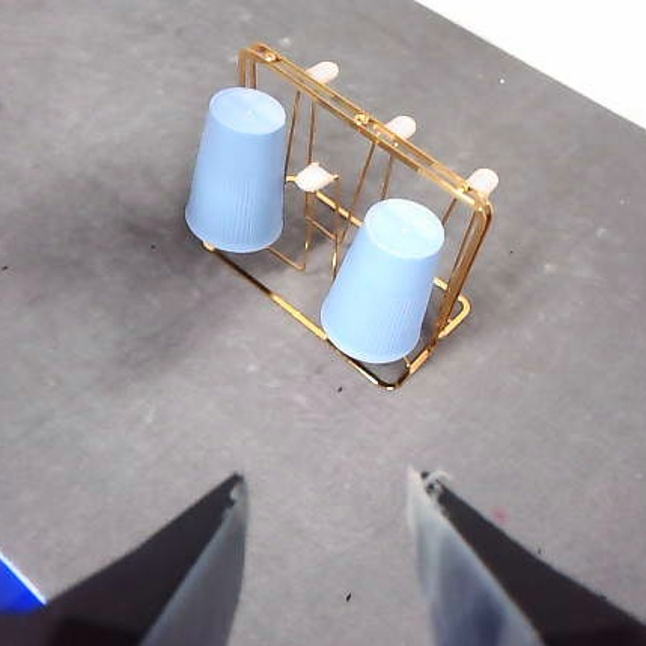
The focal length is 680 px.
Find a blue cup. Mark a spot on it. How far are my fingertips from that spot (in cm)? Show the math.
Where the fingertips would meet: pixel (341, 490), depth: about 13.4 cm
Blue cup: pixel (234, 210), depth: about 51.8 cm
Forward = object depth - fingertip depth = 51.8 - 13.4 = 38.4 cm
Right of the fingertips: about -8.2 cm
Down from the fingertips: about -14.0 cm
Distance = sqrt(forward^2 + right^2 + down^2) = sqrt(38.4^2 + (-8.2)^2 + (-14.0)^2) = 41.7 cm
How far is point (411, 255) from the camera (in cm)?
44.5
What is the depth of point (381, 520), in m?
0.503
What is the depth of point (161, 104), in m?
0.698
